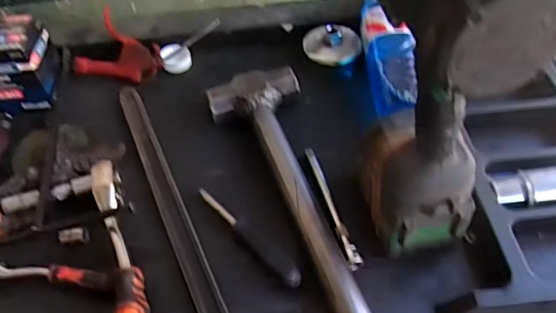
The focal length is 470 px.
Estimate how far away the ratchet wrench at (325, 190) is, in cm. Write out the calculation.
Opposite edges: (310, 148), (358, 268)
Physical size parallel to the image plane ~ 13.3 cm
Size in the image = sqrt((358 - 310)**2 + (268 - 148)**2) = 129 px
Distance from the camera = focal length * physical size / size in the image = 470 * 13.3 / 129 = 48.5 cm
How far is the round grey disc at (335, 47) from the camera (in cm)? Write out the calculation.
Opposite edges: (302, 45), (361, 45)
Physical size parallel to the image plane ~ 7.8 cm
Size in the image = 361 - 302 = 59 px
Distance from the camera = focal length * physical size / size in the image = 470 * 7.8 / 59 = 62.1 cm
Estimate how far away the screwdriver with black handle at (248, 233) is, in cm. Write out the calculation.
Opposite edges: (201, 188), (299, 285)
Physical size parallel to the image plane ~ 13.8 cm
Size in the image = sqrt((299 - 201)**2 + (285 - 188)**2) = 138 px
Distance from the camera = focal length * physical size / size in the image = 470 * 13.8 / 138 = 47.0 cm
